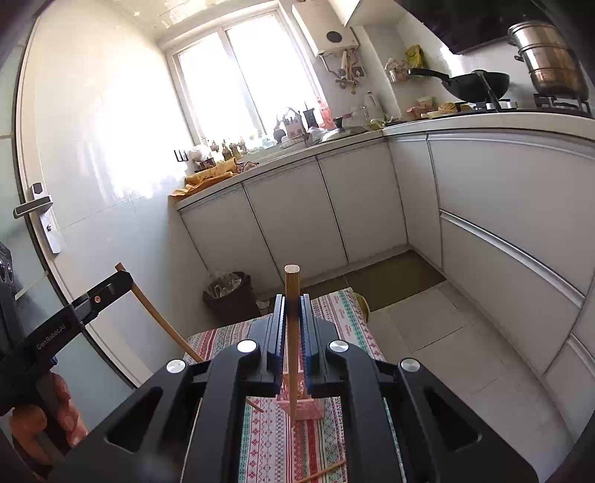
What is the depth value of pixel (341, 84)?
About 1354 mm

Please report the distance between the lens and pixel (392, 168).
About 1099 mm

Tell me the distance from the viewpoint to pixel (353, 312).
About 624 mm

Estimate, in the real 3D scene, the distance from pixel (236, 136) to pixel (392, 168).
About 1158 mm

